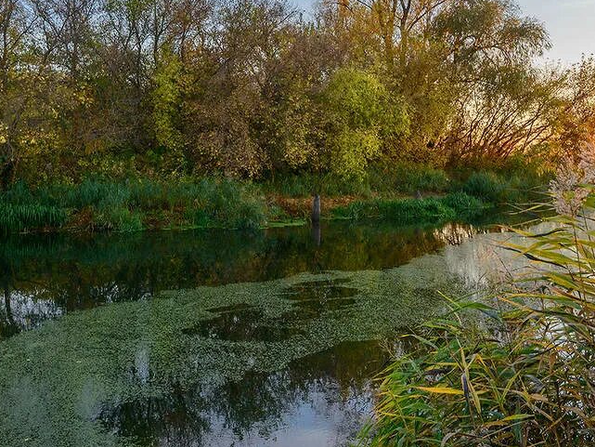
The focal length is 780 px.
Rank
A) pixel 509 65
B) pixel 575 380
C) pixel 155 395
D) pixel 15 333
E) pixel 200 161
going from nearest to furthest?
pixel 575 380 → pixel 155 395 → pixel 15 333 → pixel 200 161 → pixel 509 65

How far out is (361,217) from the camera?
772 inches

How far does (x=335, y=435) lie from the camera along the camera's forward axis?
16.5ft

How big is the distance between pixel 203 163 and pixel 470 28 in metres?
12.0

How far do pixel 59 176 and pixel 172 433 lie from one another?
13.5m

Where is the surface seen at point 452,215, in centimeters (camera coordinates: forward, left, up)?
(2018, -399, 24)

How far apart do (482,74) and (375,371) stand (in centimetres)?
2237

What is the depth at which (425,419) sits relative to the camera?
10.4 ft

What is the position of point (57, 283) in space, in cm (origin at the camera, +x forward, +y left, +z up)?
(1039, 319, -79)

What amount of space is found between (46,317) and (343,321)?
3167 millimetres

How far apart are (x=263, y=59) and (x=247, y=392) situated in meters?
16.2

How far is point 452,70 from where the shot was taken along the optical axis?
86.9 feet

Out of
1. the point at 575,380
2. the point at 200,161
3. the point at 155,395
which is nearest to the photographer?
the point at 575,380

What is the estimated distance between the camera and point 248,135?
1988 cm

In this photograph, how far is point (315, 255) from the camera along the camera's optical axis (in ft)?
43.2

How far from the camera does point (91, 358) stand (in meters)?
6.74

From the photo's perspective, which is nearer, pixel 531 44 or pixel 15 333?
pixel 15 333

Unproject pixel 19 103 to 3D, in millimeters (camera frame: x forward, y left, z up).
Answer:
(16456, 5956, 2574)

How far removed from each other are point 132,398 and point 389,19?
922 inches

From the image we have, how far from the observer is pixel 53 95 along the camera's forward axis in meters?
17.4

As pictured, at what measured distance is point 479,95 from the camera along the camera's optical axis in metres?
27.0

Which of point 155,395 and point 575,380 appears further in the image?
point 155,395

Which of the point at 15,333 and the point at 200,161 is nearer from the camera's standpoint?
the point at 15,333
